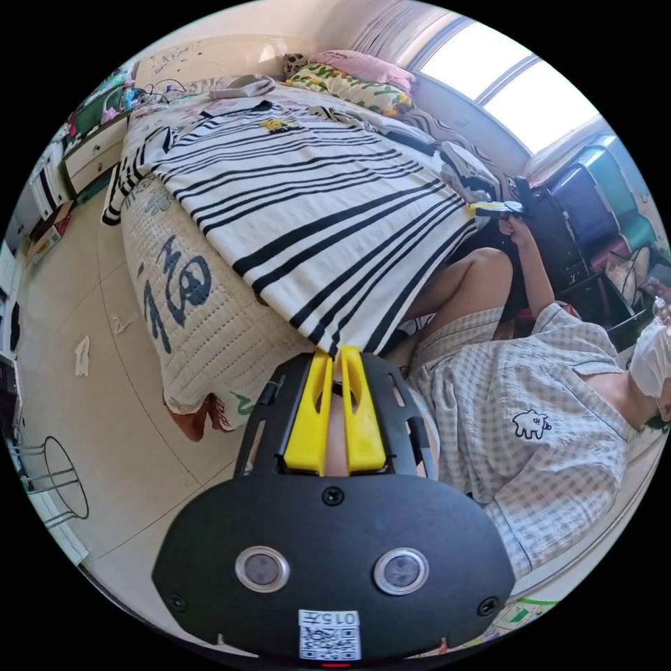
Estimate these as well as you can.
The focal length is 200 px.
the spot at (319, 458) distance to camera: 2.4 inches
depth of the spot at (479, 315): 18.4 inches
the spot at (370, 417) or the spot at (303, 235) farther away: the spot at (303, 235)
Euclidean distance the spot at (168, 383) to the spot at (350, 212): 11.4 inches
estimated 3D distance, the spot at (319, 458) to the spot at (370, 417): 1.0 inches
